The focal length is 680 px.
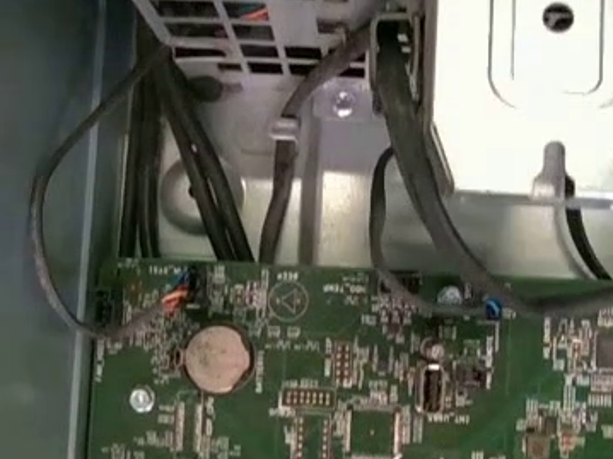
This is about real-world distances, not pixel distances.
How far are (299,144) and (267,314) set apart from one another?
6.0 centimetres

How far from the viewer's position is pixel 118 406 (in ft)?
0.692

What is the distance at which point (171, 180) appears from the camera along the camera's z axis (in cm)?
23.6

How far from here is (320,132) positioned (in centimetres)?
23.3

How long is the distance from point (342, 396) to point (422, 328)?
3.3 cm

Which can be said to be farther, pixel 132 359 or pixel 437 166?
pixel 132 359

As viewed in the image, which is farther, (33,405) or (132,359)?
(132,359)

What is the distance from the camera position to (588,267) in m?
0.214

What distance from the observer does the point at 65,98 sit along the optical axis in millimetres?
196

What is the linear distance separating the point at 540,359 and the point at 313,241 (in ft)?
0.271

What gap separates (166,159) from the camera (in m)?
0.238

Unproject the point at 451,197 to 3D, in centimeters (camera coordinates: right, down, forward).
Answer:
(3.0, -0.6, 13.7)

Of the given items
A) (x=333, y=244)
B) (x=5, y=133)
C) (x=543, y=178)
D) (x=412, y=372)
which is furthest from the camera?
(x=333, y=244)

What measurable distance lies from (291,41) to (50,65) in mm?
66

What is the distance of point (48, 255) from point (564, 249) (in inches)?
6.28

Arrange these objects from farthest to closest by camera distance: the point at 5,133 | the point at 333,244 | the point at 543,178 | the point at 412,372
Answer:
the point at 333,244 → the point at 412,372 → the point at 5,133 → the point at 543,178

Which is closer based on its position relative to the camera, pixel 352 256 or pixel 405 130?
pixel 405 130

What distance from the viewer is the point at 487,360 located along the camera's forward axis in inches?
8.09

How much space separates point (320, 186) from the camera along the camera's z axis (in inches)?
9.09

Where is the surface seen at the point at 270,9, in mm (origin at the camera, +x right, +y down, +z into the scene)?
(-9, -57, 183)

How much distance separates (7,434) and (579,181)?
145mm

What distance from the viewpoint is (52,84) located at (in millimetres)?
188

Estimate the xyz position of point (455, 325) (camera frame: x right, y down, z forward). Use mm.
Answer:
(46, 30, 208)
